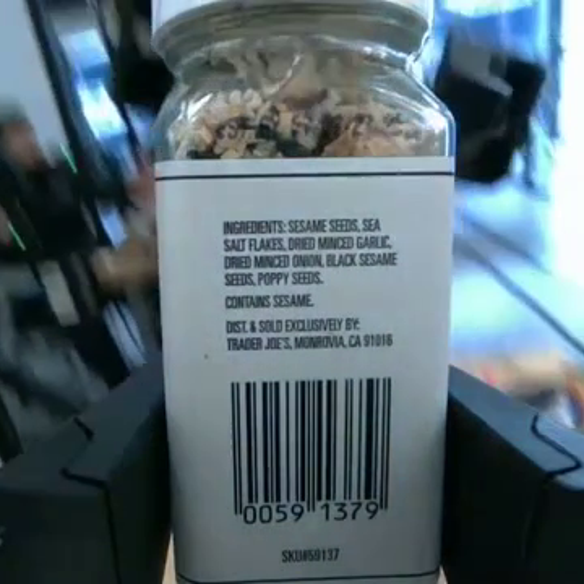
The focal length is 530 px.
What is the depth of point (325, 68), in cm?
7.3
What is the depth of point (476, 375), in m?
0.771
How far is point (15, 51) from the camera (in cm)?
258.5
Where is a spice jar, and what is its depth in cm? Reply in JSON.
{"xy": [305, 132], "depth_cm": 7.2}
